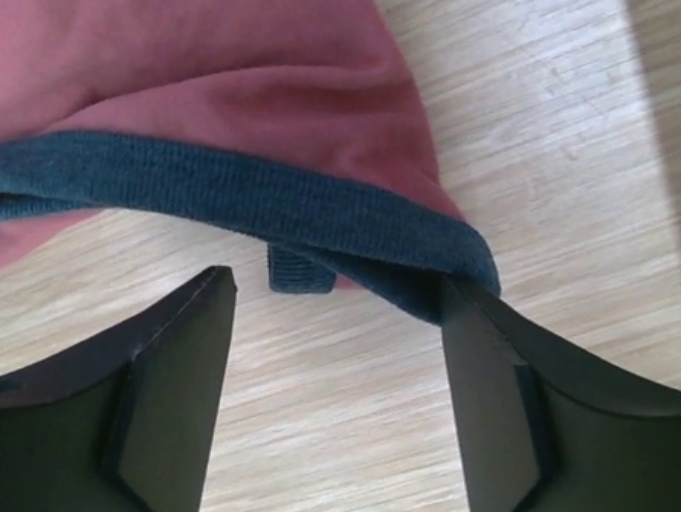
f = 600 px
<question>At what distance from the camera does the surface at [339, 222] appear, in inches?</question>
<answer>The depth is 5.3 inches.</answer>
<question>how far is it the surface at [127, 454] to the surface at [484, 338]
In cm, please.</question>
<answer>Straight line: 5.9 centimetres.</answer>
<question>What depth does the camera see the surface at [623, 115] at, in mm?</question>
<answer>146 millimetres.</answer>
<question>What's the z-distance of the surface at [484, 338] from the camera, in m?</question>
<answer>0.104 metres from the camera.</answer>
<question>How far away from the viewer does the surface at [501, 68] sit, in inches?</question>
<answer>Roughly 5.6 inches.</answer>
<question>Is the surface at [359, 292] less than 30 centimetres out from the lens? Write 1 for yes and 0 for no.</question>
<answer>1</answer>
